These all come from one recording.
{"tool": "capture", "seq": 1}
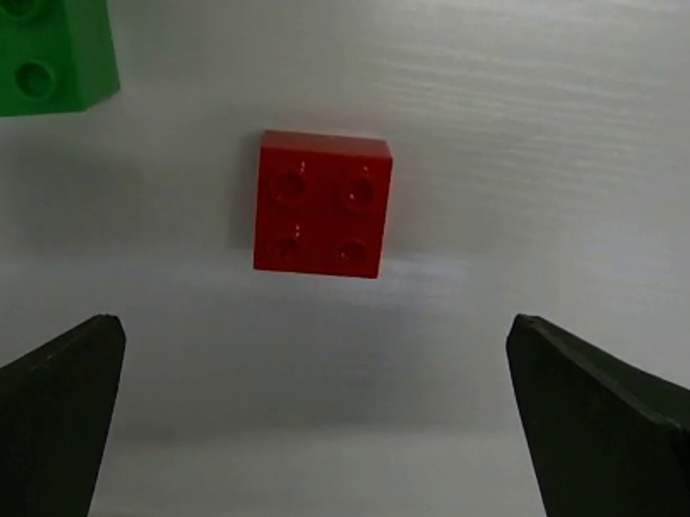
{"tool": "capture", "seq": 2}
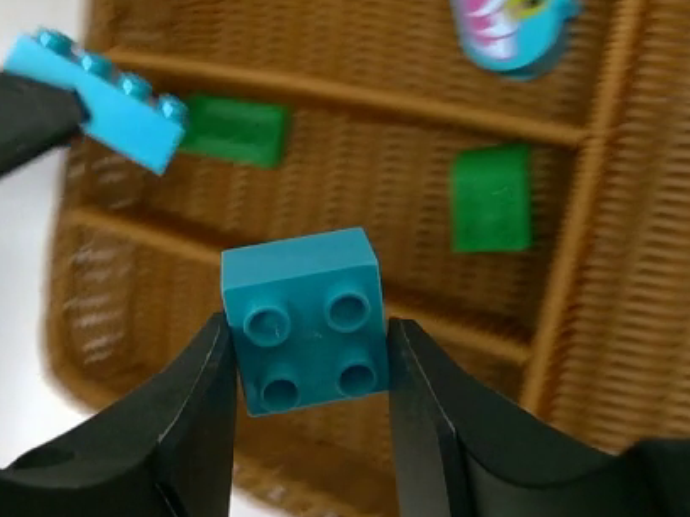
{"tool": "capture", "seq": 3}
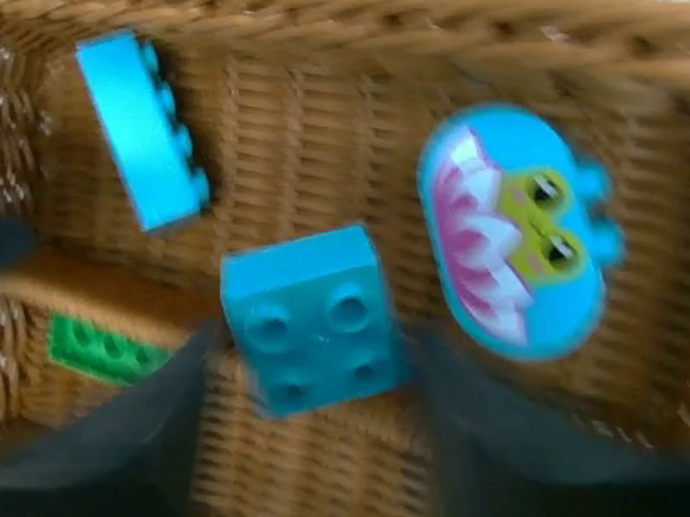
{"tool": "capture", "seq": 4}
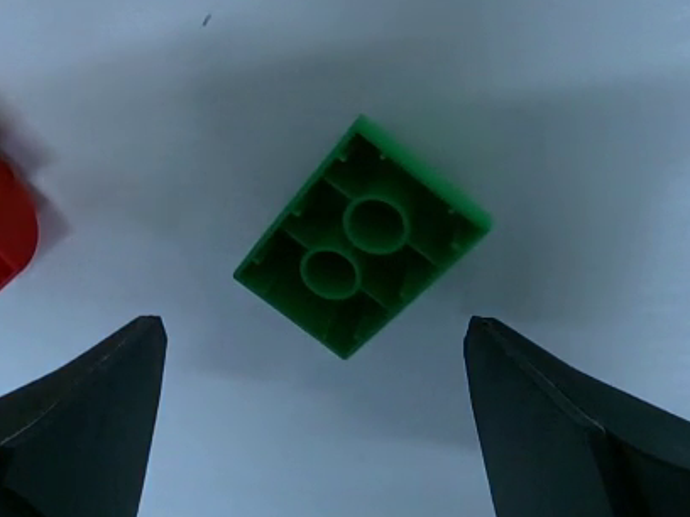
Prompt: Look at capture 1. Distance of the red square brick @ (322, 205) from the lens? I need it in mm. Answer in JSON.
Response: {"estimate_mm": 159}

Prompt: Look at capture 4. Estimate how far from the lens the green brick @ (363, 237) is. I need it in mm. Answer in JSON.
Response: {"estimate_mm": 128}

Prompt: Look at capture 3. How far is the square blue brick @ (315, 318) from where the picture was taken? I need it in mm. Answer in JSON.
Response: {"estimate_mm": 142}

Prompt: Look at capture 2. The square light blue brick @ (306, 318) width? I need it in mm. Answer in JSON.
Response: {"estimate_mm": 31}

